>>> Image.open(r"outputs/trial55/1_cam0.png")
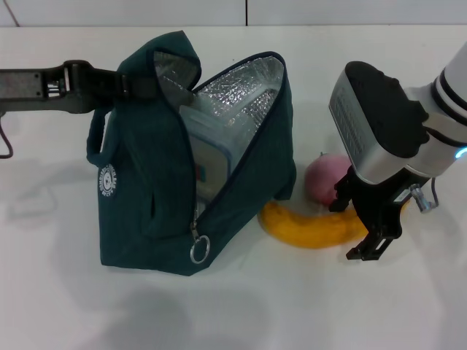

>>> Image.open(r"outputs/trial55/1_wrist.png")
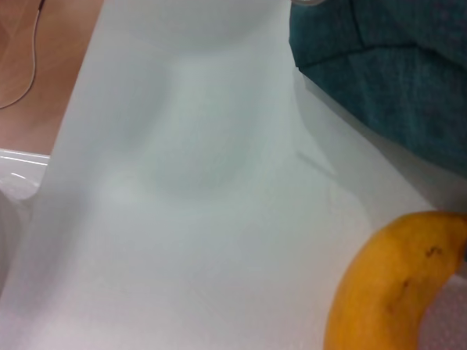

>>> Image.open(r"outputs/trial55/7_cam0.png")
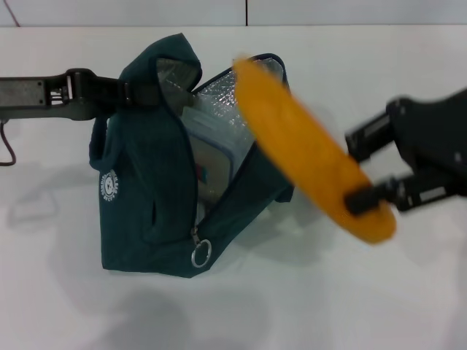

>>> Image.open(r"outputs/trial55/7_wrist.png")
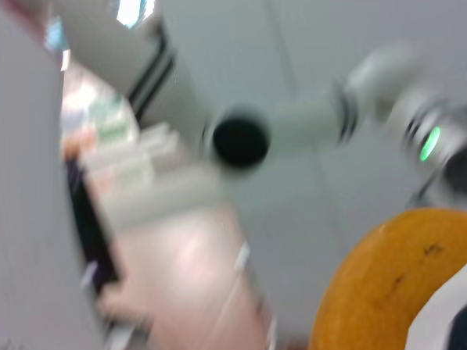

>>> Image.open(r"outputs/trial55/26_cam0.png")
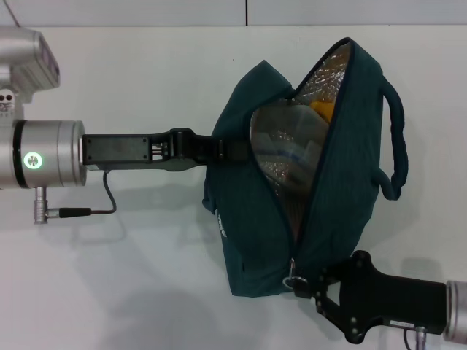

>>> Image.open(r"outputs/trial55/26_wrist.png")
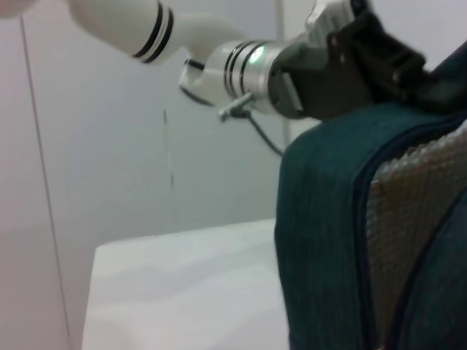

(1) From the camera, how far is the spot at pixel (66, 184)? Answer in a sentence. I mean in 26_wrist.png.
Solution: Seen from the camera, the spot at pixel (66, 184) lies at a depth of 141.0 cm.
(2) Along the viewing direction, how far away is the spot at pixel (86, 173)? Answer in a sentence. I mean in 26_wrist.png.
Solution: The spot at pixel (86, 173) appears at a camera distance of 141.2 cm.
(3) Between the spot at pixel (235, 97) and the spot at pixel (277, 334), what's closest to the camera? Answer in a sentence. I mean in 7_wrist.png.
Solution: Checking the spot at pixel (235, 97) against the spot at pixel (277, 334), the one with less depth is the spot at pixel (235, 97).
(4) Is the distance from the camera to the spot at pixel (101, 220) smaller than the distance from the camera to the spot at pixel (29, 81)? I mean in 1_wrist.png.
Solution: yep
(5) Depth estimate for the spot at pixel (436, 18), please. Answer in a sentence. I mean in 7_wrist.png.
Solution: The camera is separated from the spot at pixel (436, 18) by 126.0 cm.
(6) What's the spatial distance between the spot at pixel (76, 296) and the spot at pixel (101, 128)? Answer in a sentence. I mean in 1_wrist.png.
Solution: The Euclidean distance from the spot at pixel (76, 296) to the spot at pixel (101, 128) measures 9.4 cm.
